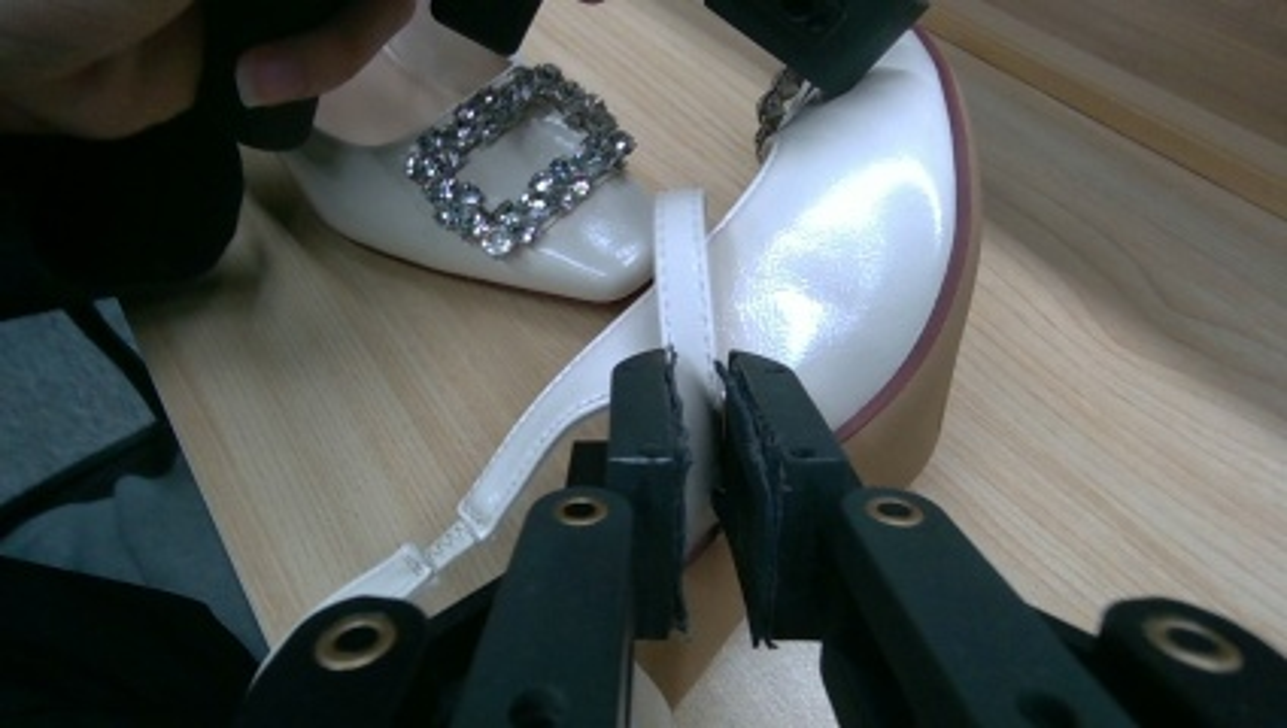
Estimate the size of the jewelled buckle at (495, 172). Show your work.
Real size ~ 5.6 cm
Edges: (437, 221), (589, 95)
Apparent size = sqrt((589 - 437)**2 + (221 - 95)**2) = 197 px
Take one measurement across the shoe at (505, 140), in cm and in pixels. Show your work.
Real size ~ 6.5 cm
Edges: (439, 269), (543, 67)
Apparent size = sqrt((543 - 439)**2 + (269 - 67)**2) = 227 px
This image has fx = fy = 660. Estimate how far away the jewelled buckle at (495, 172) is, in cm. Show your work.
Depth = focal length * real size / apparent size = 660 * 5.6 / 197 = 18.8 cm
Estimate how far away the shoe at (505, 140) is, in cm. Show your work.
Depth = focal length * real size / apparent size = 660 * 6.5 / 227 = 18.9 cm
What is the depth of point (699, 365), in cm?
9.5
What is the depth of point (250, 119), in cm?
14.1
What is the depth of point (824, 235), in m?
0.106
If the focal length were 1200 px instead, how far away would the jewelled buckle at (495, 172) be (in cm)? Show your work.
Depth = focal length * real size / apparent size = 1200 * 5.6 / 197 = 34.1 cm
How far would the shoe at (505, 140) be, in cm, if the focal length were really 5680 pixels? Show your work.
Depth = focal length * real size / apparent size = 5680 * 6.5 / 227 = 162.6 cm
